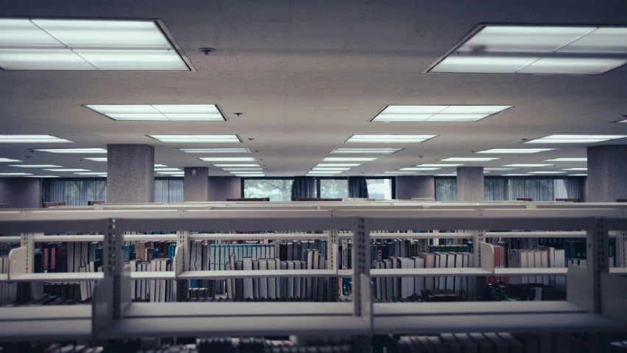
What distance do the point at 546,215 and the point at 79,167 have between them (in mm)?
13812

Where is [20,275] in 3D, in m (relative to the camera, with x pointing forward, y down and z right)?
(2.93, 0.74, -2.18)

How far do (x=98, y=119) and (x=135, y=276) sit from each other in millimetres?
3058

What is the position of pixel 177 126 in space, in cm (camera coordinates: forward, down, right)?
(571, -73, -197)

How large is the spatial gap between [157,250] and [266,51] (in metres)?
2.23

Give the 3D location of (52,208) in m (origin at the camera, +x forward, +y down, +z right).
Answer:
(3.93, 0.32, -2.61)

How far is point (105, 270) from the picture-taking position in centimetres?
153

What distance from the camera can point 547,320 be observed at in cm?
155

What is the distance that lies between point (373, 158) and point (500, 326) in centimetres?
939

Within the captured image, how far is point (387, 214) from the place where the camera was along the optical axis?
273cm

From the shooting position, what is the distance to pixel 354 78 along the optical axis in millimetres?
3453

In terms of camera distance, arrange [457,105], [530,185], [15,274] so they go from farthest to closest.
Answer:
[530,185] > [457,105] > [15,274]

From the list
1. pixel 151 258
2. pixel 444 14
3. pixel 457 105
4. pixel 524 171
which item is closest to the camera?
pixel 444 14

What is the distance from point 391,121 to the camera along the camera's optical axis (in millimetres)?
5520

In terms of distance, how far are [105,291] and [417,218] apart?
121cm

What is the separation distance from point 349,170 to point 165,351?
14510 millimetres

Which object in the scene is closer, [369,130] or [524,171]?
[369,130]

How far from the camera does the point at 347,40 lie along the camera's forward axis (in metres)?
2.61

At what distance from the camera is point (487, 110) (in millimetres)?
4805

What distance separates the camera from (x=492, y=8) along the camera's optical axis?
7.09 ft

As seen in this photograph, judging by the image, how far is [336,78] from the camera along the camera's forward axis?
11.3 ft

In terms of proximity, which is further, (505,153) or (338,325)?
(505,153)

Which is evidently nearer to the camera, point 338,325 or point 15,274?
point 338,325
